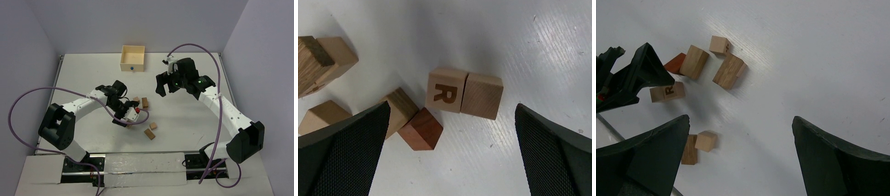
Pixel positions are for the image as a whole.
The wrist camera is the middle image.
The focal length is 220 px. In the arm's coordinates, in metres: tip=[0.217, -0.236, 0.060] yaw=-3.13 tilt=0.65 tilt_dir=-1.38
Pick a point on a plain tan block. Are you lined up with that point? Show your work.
Plain tan block: pixel (482, 95)
Where the gripper would land if it went straight down: (457, 95)
Error right in the picture ≈ 0.019 m
Error up in the picture ≈ 0.001 m
Picture right, in the arm's axes = (cos(yaw), sin(yaw)) = (cos(-3.13), sin(-3.13)) = (-1.000, -0.012)
Picture up, in the arm's axes = (-sin(yaw), cos(yaw)) = (0.012, -1.000)
Move = error right * picture right + error up * picture up = 0.019 * (-1.000, -0.012) + 0.001 * (0.012, -1.000) = (-0.019, -0.001) m
New position = tip + move = (0.217, -0.236) + (-0.019, -0.001) = (0.198, -0.237) m
Length of the move = sqrt((-0.019)^2 + (-0.001)^2) = 0.019 m
Lined up (within 0.02 m)? 0.019 < 0.02, so yes
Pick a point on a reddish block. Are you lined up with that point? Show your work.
Reddish block: pixel (421, 128)
Where the gripper would land if it went straight down: (457, 95)
Error right in the picture ≈ -0.030 m
Error up in the picture ≈ -0.030 m
Picture right, in the arm's axes = (cos(yaw), sin(yaw)) = (cos(-3.13), sin(-3.13)) = (-1.000, -0.012)
Picture up, in the arm's axes = (-sin(yaw), cos(yaw)) = (0.012, -1.000)
Move = error right * picture right + error up * picture up = -0.030 * (-1.000, -0.012) + (-0.030) * (0.012, -1.000) = (0.030, 0.030) m
New position = tip + move = (0.217, -0.236) + (0.030, 0.030) = (0.247, -0.206) m
Length of the move = sqrt(0.030^2 + 0.030^2) = 0.042 m
Lined up (within 0.02 m)? 0.042 >= 0.02, so no
